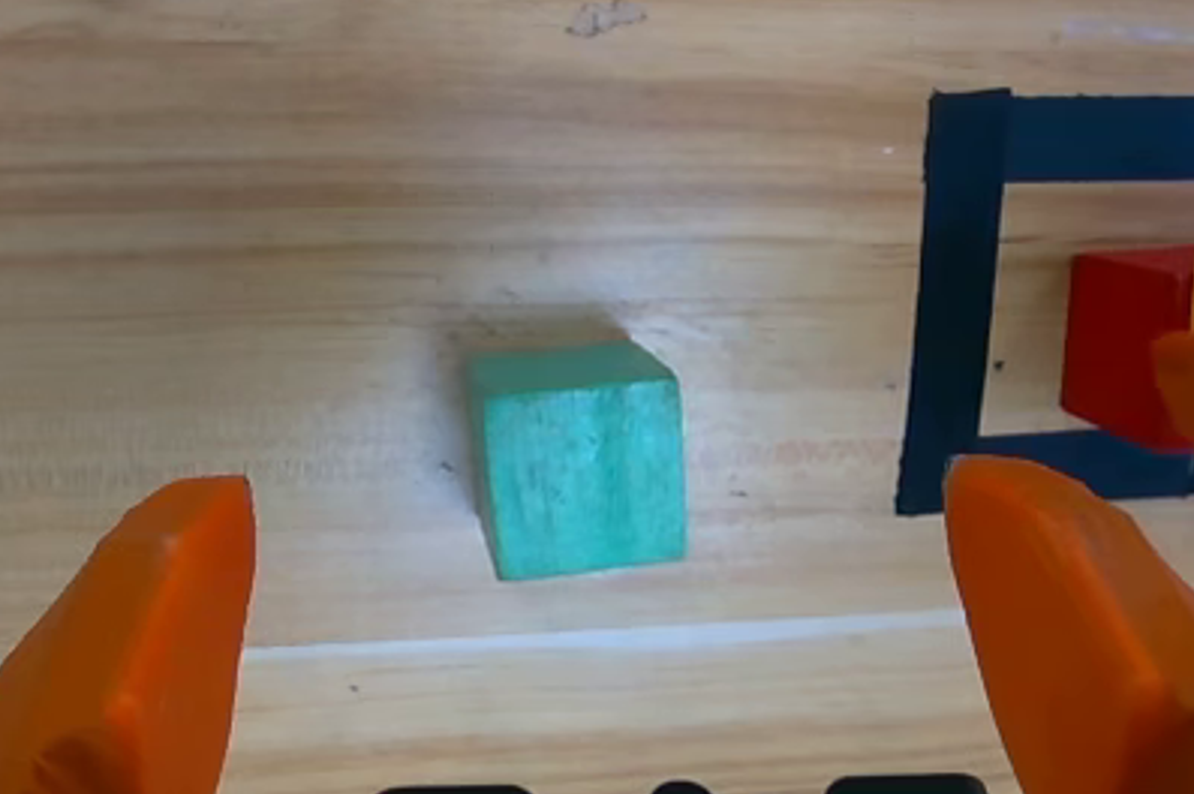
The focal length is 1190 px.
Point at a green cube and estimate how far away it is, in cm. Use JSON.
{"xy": [578, 458], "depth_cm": 24.3}
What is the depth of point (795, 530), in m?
0.298
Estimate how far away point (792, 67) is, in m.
0.267
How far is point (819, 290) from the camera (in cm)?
28.2
